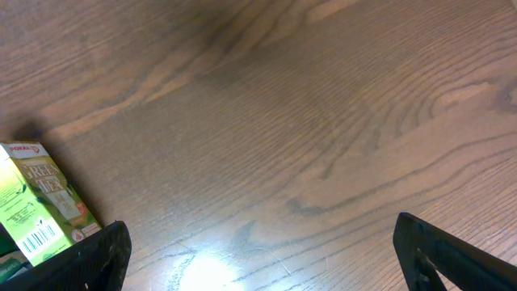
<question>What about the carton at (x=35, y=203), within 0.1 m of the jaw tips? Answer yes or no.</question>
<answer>no</answer>
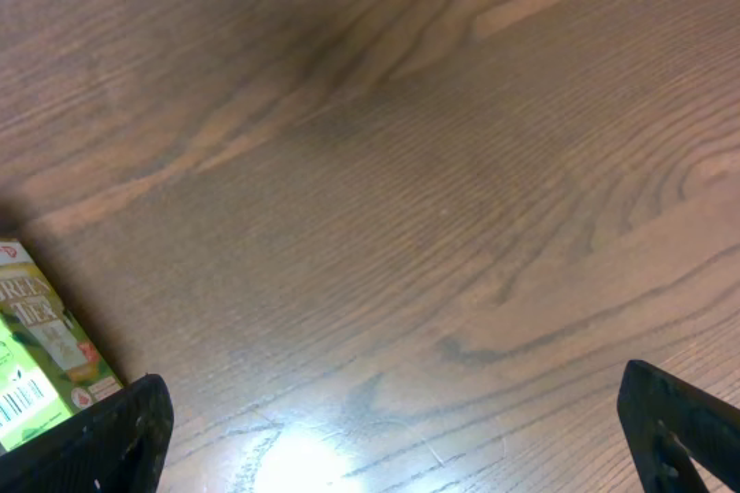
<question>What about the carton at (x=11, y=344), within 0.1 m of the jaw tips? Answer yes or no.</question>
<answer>no</answer>
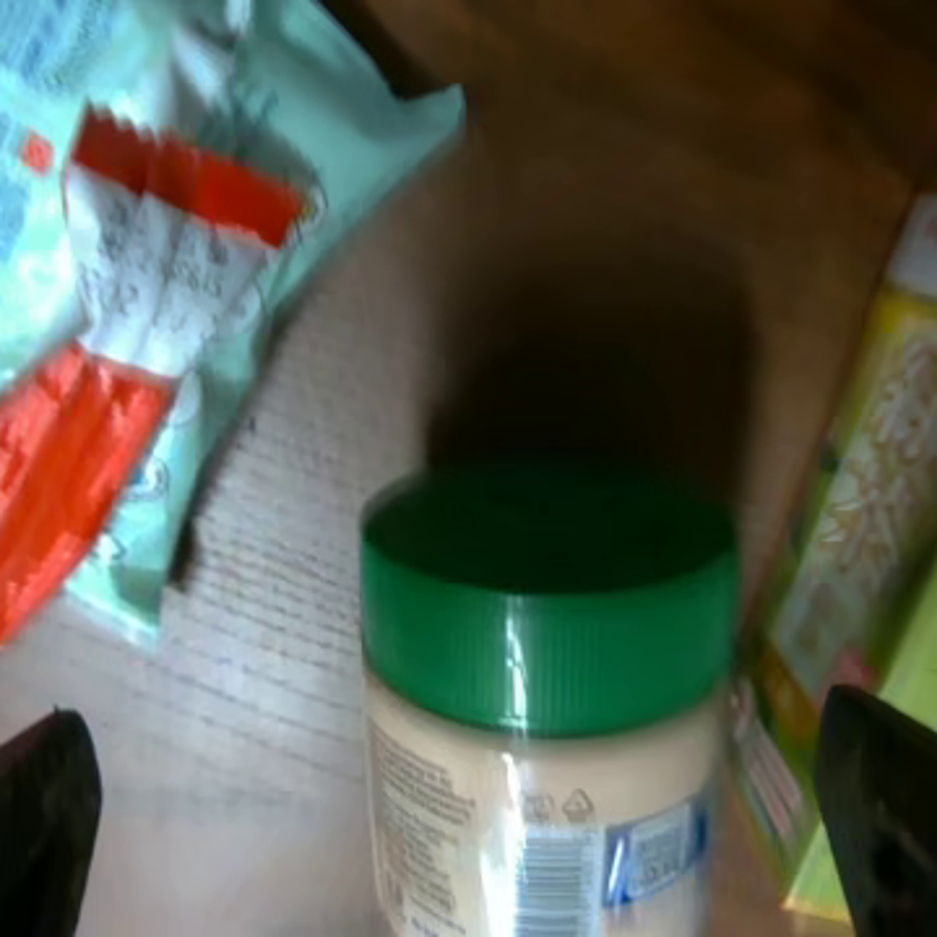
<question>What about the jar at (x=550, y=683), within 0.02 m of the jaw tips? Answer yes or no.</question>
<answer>no</answer>
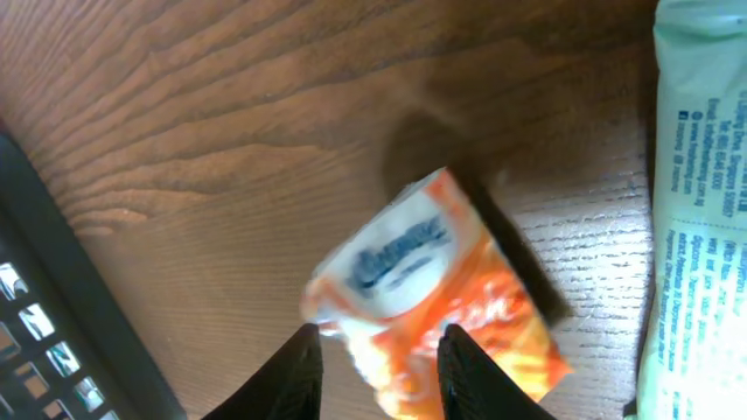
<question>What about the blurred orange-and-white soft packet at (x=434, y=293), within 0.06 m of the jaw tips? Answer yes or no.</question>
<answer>yes</answer>
